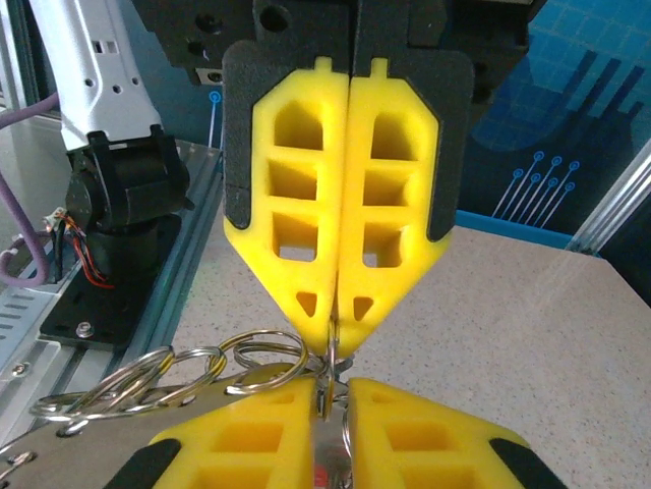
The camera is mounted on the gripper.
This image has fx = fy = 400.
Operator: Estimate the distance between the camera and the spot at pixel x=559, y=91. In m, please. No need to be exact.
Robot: 0.63
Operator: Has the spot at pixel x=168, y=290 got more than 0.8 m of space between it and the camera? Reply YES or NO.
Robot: NO
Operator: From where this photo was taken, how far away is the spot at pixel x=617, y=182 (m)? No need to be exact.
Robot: 0.72
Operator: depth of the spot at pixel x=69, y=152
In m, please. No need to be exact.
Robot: 0.31
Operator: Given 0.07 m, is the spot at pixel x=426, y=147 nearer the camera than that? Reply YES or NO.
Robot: NO
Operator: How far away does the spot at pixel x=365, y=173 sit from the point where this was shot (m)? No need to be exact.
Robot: 0.09
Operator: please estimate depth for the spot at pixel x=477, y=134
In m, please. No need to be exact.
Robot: 0.67
